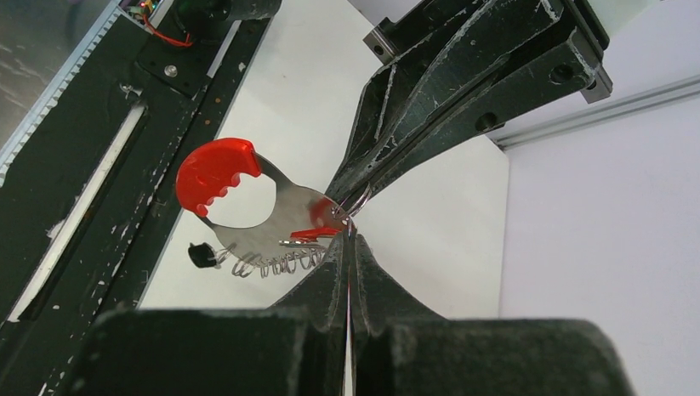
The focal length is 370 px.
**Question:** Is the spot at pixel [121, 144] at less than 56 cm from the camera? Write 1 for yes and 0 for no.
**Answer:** 1

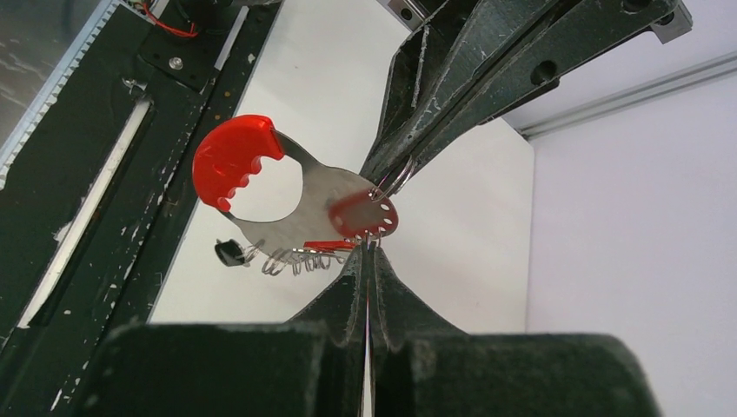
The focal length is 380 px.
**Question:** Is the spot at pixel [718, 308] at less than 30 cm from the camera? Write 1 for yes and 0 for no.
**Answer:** 0

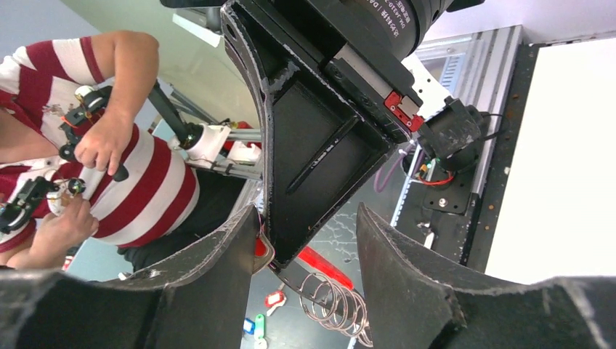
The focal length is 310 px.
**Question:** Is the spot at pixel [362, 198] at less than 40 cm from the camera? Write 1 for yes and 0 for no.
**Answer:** 0

